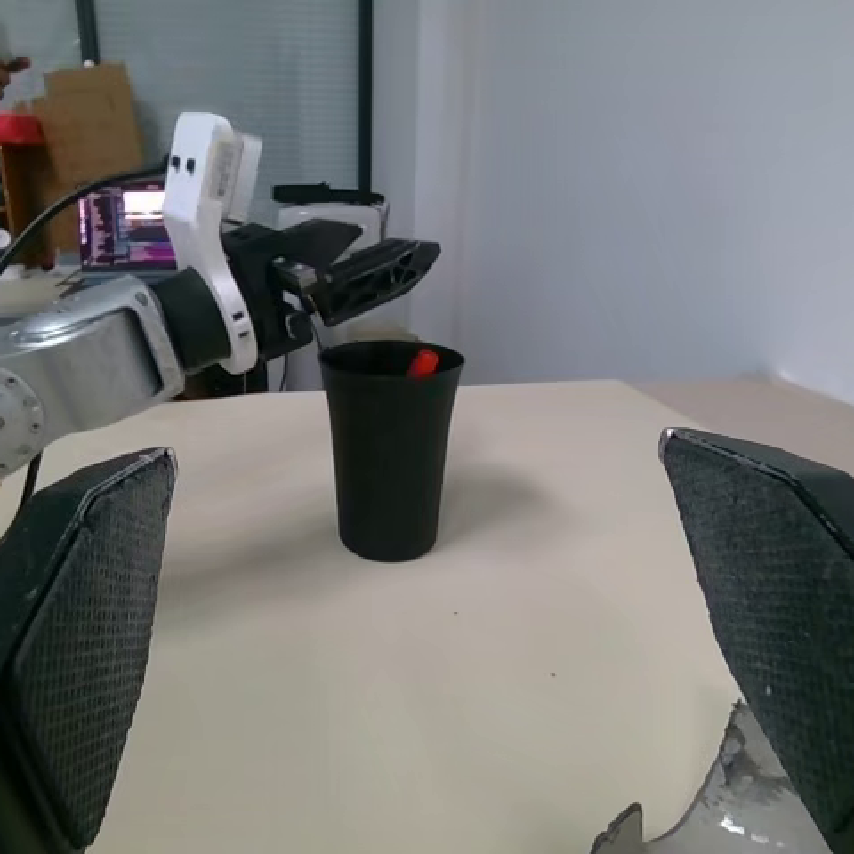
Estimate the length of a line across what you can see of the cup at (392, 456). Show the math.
Real span ≈ 13.1 cm
Opposite edges: (392, 342), (392, 561)
Apparent span = 561 − 342 = 219 px
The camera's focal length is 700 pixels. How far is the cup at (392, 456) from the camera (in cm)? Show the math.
Depth = focal length × real span ÷ apparent span = 700 × 13.1 ÷ 219 = 41.9 cm
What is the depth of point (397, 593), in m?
0.374
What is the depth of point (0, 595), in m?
0.061
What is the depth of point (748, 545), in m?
0.080
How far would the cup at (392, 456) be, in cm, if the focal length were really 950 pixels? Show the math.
Depth = focal length × real span ÷ apparent span = 950 × 13.1 ÷ 219 = 56.8 cm
